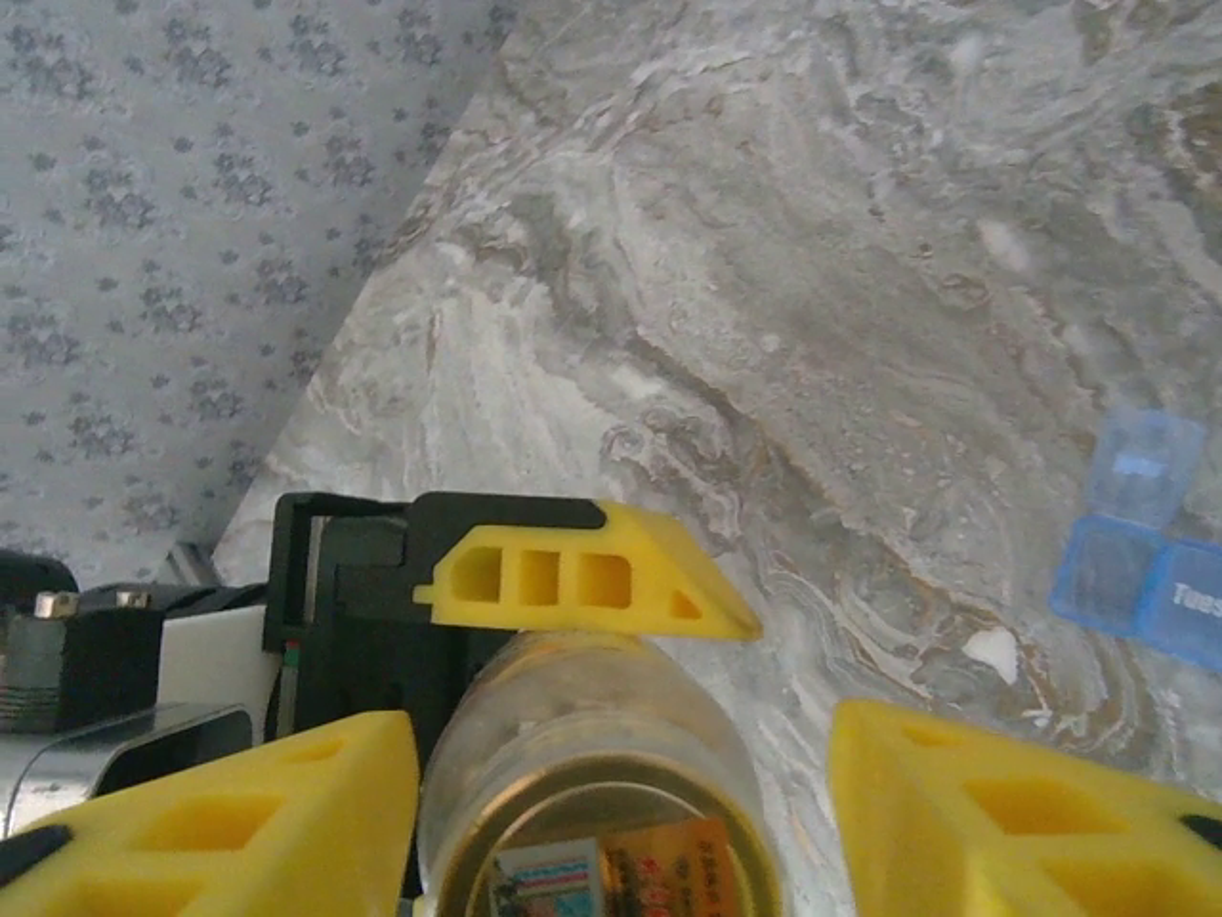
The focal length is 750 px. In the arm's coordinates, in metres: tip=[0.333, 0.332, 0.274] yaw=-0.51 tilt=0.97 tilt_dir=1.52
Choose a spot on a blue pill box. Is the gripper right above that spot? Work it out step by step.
Blue pill box: at (1148, 553)
Spot straight below the gripper: (622, 741)
Gap right in the image ≈ 0.073 m
Gap up in the image ≈ 0.062 m
Image right, in the arm's axes = (cos(yaw), sin(yaw)) = (cos(-0.51), sin(-0.51)) = (0.873, -0.488)
Image up, in the arm's axes = (-sin(yaw), cos(yaw)) = (0.488, 0.873)
Move = gap right × image right + gap up × image up = 0.073 × (0.873, -0.488) + 0.062 × (0.488, 0.873) = (0.094, 0.019) m
Target = tip + move = (0.333, 0.332) + (0.094, 0.019) = (0.427, 0.351) m
Distance to move = √(0.094² + 0.019²) = 0.096 m
Lined up (within 0.02 m)? 0.096 ≥ 0.02, so no
